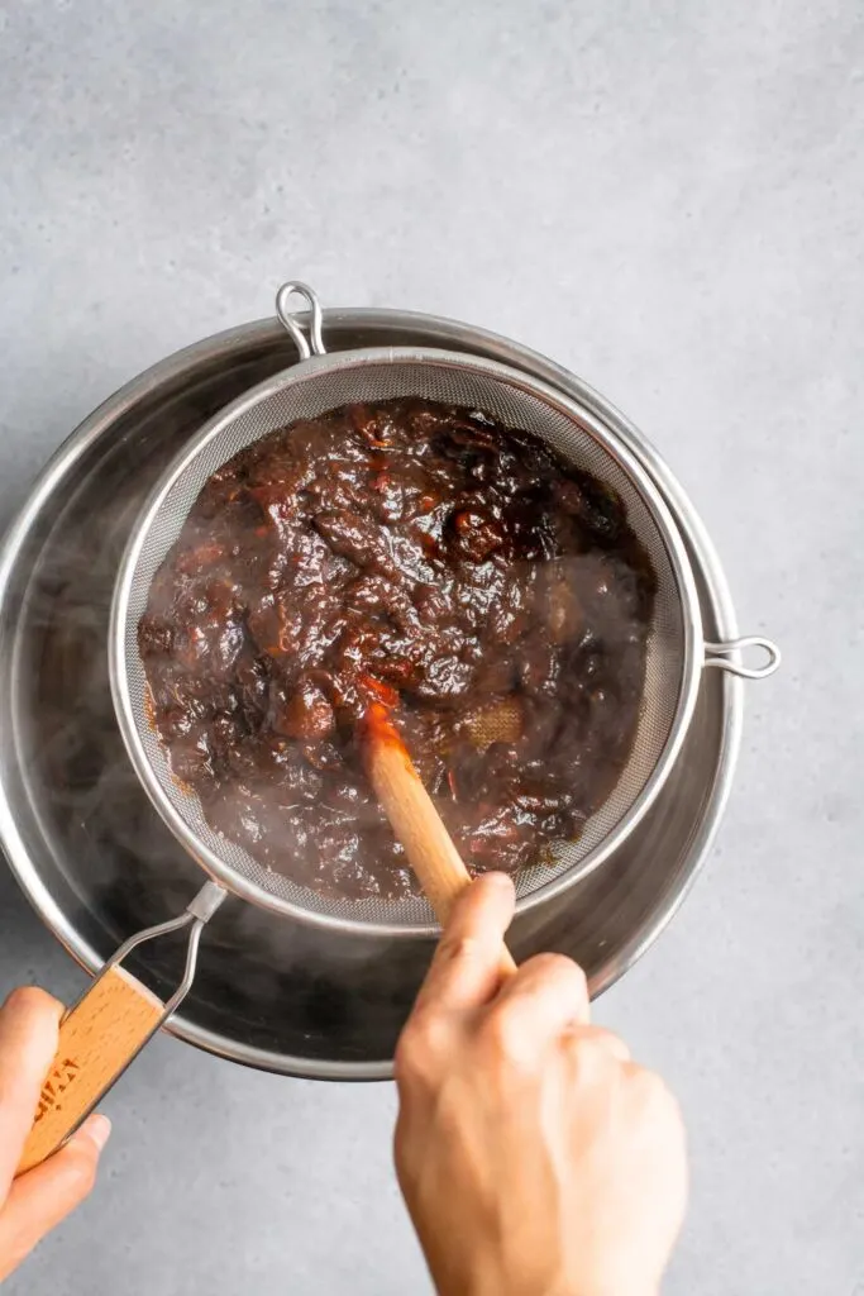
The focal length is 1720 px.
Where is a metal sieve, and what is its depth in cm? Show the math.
Pixel: (515, 413)
Edge pixels: (130, 537), (768, 671)
Size in the image = √((768 − 130)² + (671 − 537)²) = 652 px
Actual size ≈ 23.8 cm
Depth = focal length × actual size ÷ size in the image = 1720 × 23.8 ÷ 652 = 62.8 cm
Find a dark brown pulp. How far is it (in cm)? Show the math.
Pixel: (402, 616)
Edge pixels: (151, 687), (652, 590)
Size in the image = √((652 − 151)² + (687 − 590)²) = 510 px
Actual size ≈ 19.0 cm
Depth = focal length × actual size ÷ size in the image = 1720 × 19.0 ÷ 510 = 64.1 cm
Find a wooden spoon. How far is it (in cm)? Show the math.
Pixel: (415, 815)
Edge pixels: (366, 711), (505, 973)
Size in the image = √((505 − 366)² + (973 − 711)²) = 297 px
Actual size ≈ 10.2 cm
Depth = focal length × actual size ÷ size in the image = 1720 × 10.2 ÷ 297 = 59.1 cm
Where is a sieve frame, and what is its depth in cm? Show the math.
Pixel: (491, 373)
Edge pixels: (133, 767), (657, 487)
Size in the image = √((657 − 133)² + (767 − 487)²) = 594 px
Actual size ≈ 21.2 cm
Depth = focal length × actual size ÷ size in the image = 1720 × 21.2 ÷ 594 = 61.4 cm
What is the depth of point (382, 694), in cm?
63.2
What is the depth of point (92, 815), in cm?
66.6
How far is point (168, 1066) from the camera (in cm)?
72.2
